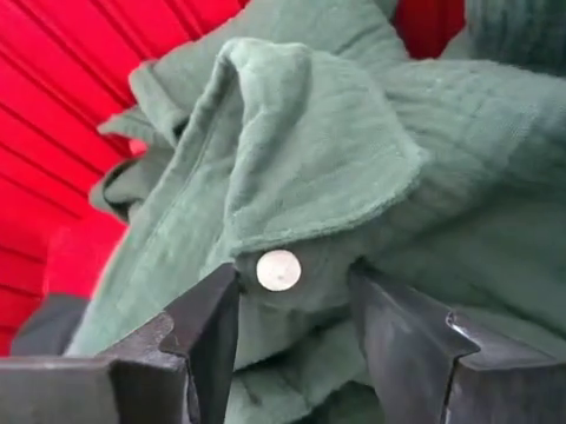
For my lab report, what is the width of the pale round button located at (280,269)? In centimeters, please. Around 1.1 centimeters, I'd say.
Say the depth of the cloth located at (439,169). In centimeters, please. Roughly 8.4 centimeters.
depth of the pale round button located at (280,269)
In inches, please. Close to 3.7 inches.
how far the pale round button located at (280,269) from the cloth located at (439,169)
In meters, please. 0.043 meters
